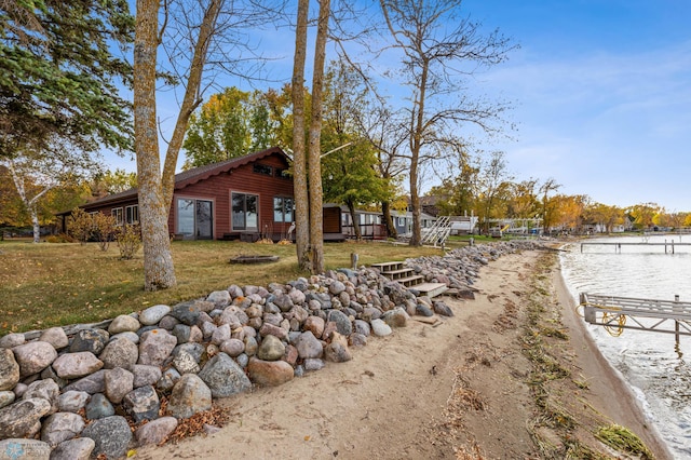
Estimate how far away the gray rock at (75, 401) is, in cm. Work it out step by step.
Edges: (57, 401), (87, 401)
Real span ≈ 26.4 cm
Span in the image = 87 - 57 = 30 px
Focal length ≈ 310 px
Distance = focal length · real span / span in the image = 310 · 26.4 / 30 = 272.8 cm
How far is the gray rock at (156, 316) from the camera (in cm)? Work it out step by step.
Edges: (139, 321), (170, 309)
Real span ≈ 41.5 cm
Span in the image = √((170 - 139)² + (321 - 309)²) = 33 px
Distance = focal length · real span / span in the image = 310 · 41.5 / 33 = 389.8 cm
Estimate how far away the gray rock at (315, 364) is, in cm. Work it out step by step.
Edges: (303, 365), (324, 363)
Real span ≈ 26.7 cm
Span in the image = √((324 - 303)² + (365 - 363)²) = 21 px
Distance = focal length · real span / span in the image = 310 · 26.7 / 21 = 394.1 cm
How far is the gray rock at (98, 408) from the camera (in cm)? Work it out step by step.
Edges: (85, 409), (114, 409)
Real span ≈ 25.8 cm
Span in the image = 114 - 85 = 29 px
Distance = focal length · real span / span in the image = 310 · 25.8 / 29 = 275.8 cm
